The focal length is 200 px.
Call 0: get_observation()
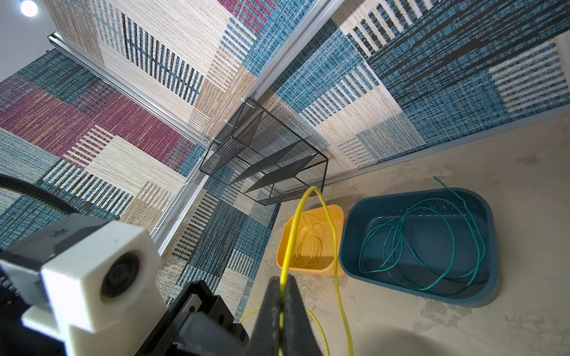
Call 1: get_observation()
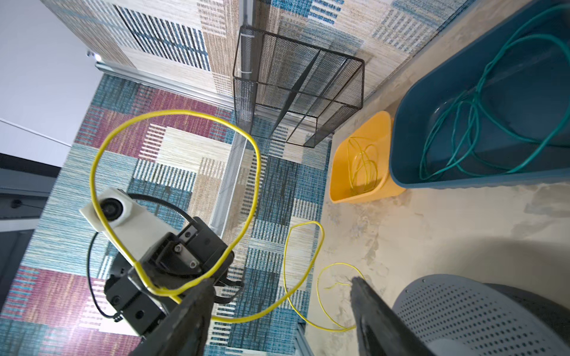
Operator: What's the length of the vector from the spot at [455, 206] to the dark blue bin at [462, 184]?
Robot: Straight line: 0.086 m.
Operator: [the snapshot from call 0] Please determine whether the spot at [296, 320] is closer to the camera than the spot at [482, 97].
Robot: yep
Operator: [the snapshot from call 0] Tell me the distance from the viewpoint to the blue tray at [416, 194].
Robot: 0.370 m.
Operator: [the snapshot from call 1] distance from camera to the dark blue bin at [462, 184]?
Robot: Close to 0.222 m.
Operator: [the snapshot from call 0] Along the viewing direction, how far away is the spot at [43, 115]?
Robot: That's 0.595 m.
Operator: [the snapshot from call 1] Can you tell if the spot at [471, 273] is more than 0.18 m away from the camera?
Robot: yep
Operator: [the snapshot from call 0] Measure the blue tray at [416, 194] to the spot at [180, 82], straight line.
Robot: ~0.680 m
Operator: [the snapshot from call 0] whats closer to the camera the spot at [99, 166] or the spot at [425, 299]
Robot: The spot at [425, 299] sits closer.
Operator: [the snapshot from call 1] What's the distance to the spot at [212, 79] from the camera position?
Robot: 0.727 m, roughly.
